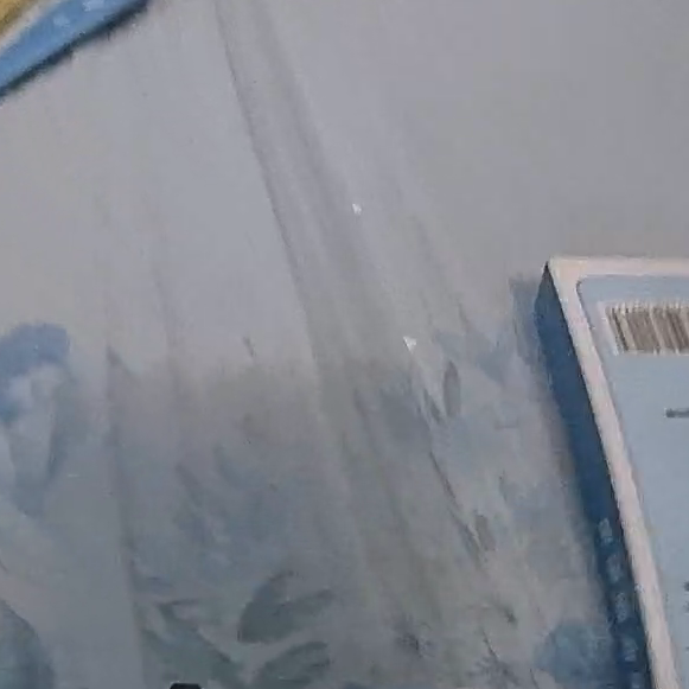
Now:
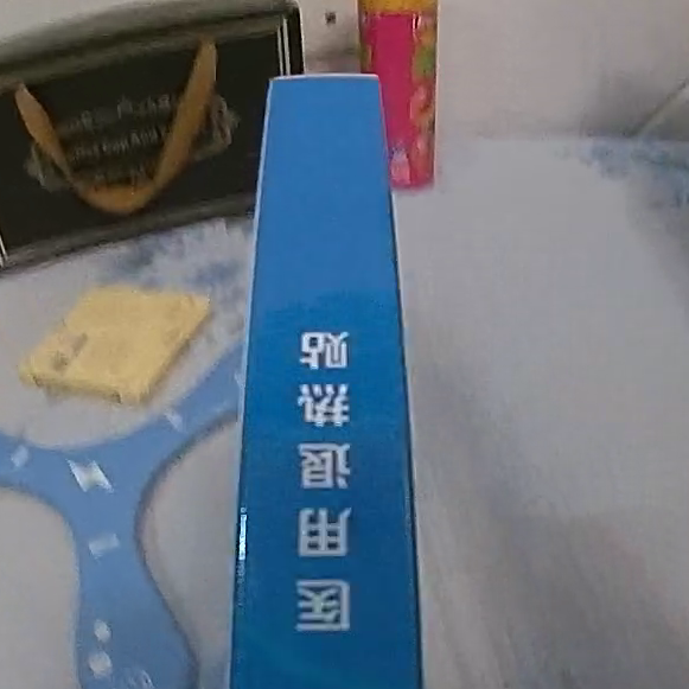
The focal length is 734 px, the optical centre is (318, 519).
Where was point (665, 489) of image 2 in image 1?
[681, 105]
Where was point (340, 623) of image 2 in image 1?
moved
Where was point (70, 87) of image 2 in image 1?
out of view
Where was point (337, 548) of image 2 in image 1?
moved
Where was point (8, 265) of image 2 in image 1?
out of view
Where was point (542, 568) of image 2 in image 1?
[488, 185]
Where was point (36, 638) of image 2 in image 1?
out of view
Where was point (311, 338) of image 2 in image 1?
moved
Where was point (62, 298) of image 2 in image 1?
out of view
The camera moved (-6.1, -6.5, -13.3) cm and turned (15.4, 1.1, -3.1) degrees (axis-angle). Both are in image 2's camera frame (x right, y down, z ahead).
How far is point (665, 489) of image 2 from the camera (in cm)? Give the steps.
Match in image 1: (681, 105)
Lens distortion: too large to triangulate
Depth ~ 38.0 cm
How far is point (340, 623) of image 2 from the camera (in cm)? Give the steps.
Match in image 1: it moved, so can't triangulate
Depth ~ 8.1 cm
